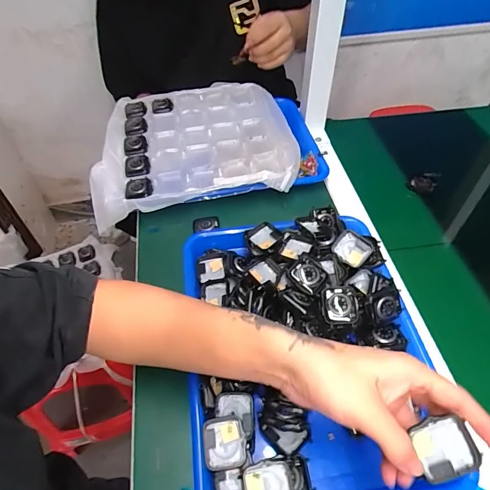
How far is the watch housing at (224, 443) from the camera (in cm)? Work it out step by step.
Edges: (227, 416), (227, 470)
Real span ≈ 4.9 cm
Span in the image = 470 - 416 = 54 px
Focal length ≈ 370 px
Distance from the camera = focal length * real span / span in the image = 370 * 4.9 / 54 = 33.6 cm
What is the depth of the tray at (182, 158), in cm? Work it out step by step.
Edges: (89, 184), (294, 136)
Real span ≈ 35.2 cm
Span in the image = sqrt((294 - 89)^2 + (184 - 136)^2) = 211 px
Distance from the camera = focal length * real span / span in the image = 370 * 35.2 / 211 = 61.7 cm
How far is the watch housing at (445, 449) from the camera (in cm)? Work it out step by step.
Edges: (429, 416), (452, 480)
Real span ≈ 4.9 cm
Span in the image = sqrt((452 - 429)^2 + (480 - 416)^2) = 68 px
Distance from the camera = focal length * real span / span in the image = 370 * 4.9 / 68 = 26.7 cm
